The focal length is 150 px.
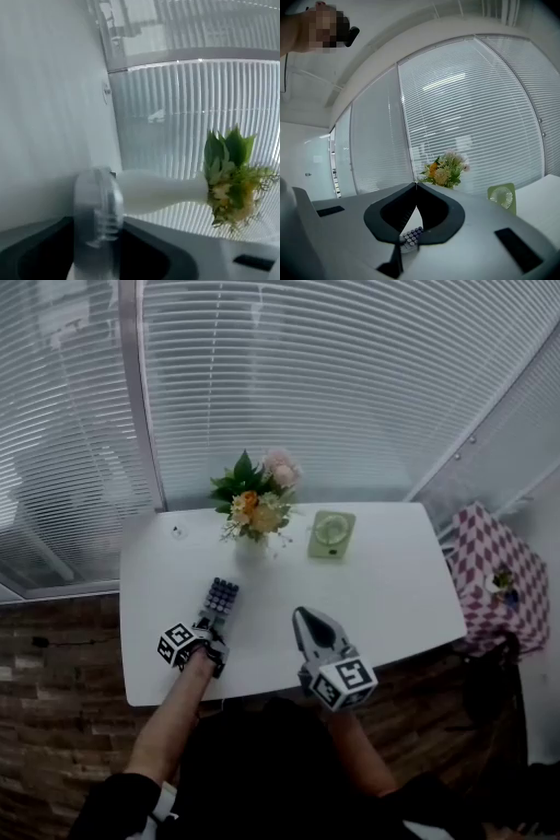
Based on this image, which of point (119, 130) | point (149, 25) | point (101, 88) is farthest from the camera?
point (119, 130)

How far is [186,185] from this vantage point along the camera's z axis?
30.1 cm

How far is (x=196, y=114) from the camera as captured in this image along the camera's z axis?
0.457 meters

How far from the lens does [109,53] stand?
1.260ft

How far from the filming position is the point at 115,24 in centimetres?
35.4

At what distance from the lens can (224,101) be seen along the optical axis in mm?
444

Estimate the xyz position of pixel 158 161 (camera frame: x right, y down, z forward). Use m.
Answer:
(0.064, 0.072, 0.516)

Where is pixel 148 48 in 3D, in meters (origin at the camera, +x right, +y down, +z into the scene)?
(0.036, -0.243, 0.384)

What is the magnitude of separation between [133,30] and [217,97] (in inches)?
11.56

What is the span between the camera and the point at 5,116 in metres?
0.060

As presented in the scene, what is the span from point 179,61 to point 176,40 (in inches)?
2.19

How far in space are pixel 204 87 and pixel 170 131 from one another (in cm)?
16.0

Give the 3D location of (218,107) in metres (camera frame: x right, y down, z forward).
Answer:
(0.234, -0.095, 0.450)

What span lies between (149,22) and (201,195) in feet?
1.397

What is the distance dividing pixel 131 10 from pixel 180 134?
37.7 centimetres

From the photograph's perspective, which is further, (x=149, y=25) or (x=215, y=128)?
(x=215, y=128)

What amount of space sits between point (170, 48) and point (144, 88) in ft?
0.424

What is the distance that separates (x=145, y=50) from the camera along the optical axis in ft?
1.266

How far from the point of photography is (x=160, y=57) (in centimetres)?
39.4

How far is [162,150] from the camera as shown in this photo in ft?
1.642

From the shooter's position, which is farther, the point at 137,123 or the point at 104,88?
the point at 137,123

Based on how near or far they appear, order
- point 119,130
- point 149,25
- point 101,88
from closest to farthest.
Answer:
point 101,88
point 149,25
point 119,130

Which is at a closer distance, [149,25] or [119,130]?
[149,25]
